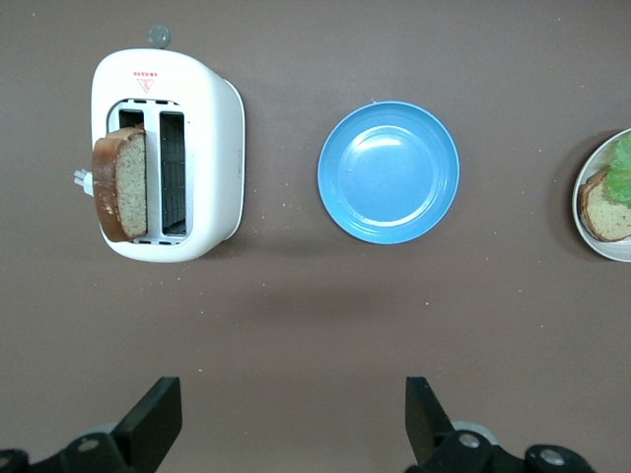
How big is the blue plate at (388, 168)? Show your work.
Actual span ~ 19.6 cm
Edge pixels: (388, 101), (388, 243)
Span in pixels = 243 - 101 = 142 px
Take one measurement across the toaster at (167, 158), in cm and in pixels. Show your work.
Actual span ~ 21.4 cm
Edge pixels: (167, 51), (167, 261)
Span in pixels = 261 - 51 = 210 px
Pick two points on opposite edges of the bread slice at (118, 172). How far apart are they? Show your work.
Actual span ~ 10.2 cm
Edge pixels: (118, 130), (120, 241)
Span in pixels = sqrt((120 - 118)**2 + (241 - 130)**2) = 111 px
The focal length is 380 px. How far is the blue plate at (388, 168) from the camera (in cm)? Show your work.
Depth = focal length * actual span / span in pixels = 380 * 19.6 / 142 = 52.5 cm
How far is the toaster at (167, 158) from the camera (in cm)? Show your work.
Depth = focal length * actual span / span in pixels = 380 * 21.4 / 210 = 38.7 cm
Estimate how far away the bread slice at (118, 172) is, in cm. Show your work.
Depth = focal length * actual span / span in pixels = 380 * 10.2 / 111 = 34.9 cm
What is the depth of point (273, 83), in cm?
52.9
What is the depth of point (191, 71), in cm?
37.9
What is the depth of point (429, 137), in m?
0.534
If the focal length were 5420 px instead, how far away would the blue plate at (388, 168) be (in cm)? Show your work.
Depth = focal length * actual span / span in pixels = 5420 * 19.6 / 142 = 748.1 cm
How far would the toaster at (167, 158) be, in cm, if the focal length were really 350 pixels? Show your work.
Depth = focal length * actual span / span in pixels = 350 * 21.4 / 210 = 35.7 cm
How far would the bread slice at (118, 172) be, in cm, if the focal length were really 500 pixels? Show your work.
Depth = focal length * actual span / span in pixels = 500 * 10.2 / 111 = 45.9 cm
